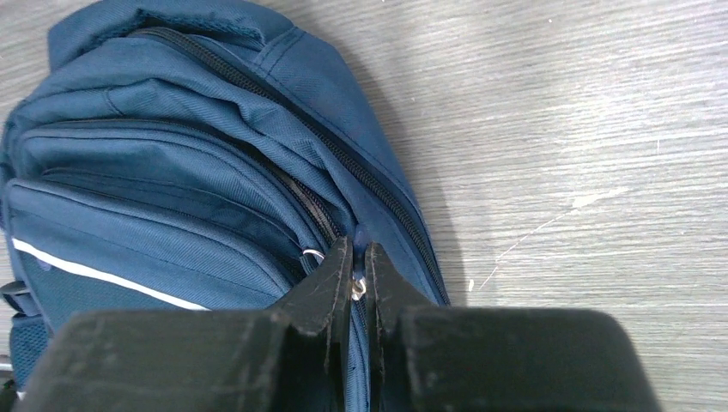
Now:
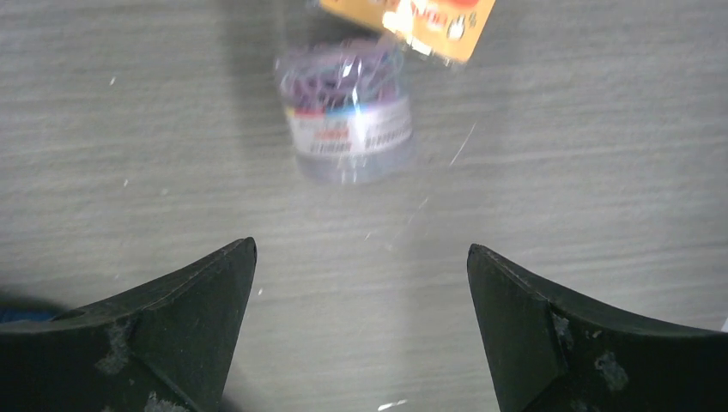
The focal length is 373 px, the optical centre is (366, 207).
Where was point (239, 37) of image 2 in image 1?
out of view
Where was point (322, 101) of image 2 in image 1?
out of view
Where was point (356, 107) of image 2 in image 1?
out of view
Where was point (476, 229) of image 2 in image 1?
out of view
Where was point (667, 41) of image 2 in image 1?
out of view
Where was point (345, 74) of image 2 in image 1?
out of view
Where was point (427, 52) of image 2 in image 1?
out of view
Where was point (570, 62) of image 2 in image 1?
out of view
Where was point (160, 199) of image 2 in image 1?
out of view
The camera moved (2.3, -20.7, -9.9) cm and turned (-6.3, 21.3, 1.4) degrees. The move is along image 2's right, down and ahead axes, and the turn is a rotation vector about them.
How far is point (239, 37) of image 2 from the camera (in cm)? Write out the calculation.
In image 1: out of view, so can't triangulate
Depth ≈ 18.5 cm
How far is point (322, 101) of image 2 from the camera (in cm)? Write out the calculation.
In image 1: out of view, so can't triangulate
Depth ≈ 15.3 cm
